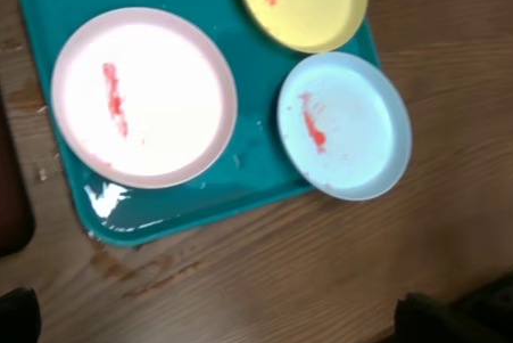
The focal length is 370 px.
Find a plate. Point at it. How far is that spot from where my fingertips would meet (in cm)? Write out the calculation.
Where the fingertips would meet: at (215, 307), depth: about 9.5 cm
Plate: at (345, 128), depth: about 47.2 cm
Forward = object depth - fingertip depth = 47.2 - 9.5 = 37.7 cm
Right of the fingertips: about 16.2 cm
Down from the fingertips: about -9.5 cm
Straight-line distance = sqrt(forward^2 + right^2 + down^2) = sqrt(37.7^2 + 16.2^2 + (-9.5)^2) = 42.1 cm
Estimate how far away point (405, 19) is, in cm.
53.7
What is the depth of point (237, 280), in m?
0.407
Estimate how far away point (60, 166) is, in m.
0.358
